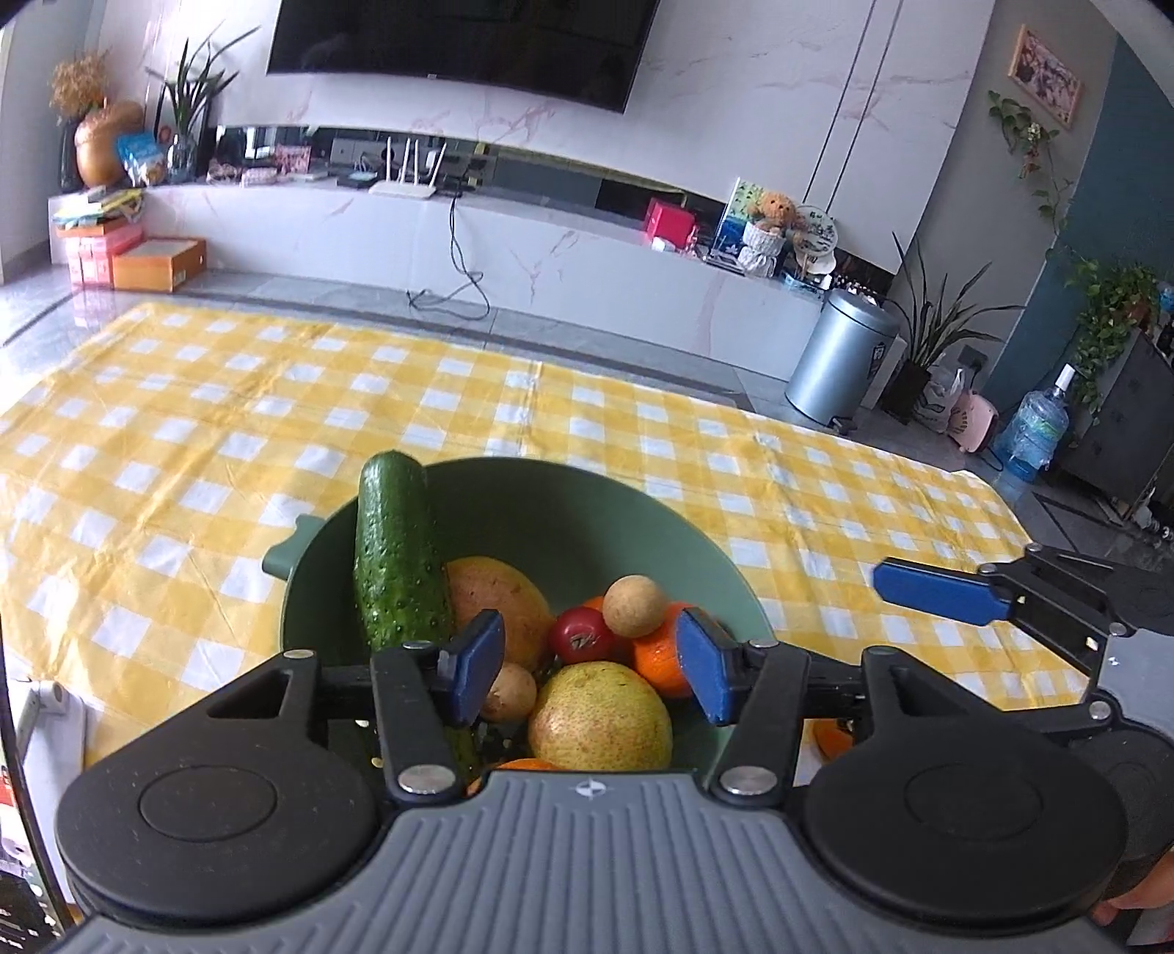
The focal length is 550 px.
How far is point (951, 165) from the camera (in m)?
1.483
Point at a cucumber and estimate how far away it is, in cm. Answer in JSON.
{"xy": [401, 584], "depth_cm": 19.2}
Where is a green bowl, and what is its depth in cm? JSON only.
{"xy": [577, 531], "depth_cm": 28.4}
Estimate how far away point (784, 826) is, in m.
0.051
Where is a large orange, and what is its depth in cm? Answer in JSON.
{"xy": [654, 654], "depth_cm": 22.5}
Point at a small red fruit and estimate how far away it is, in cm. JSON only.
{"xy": [580, 637], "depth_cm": 22.3}
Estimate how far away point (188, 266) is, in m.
1.327
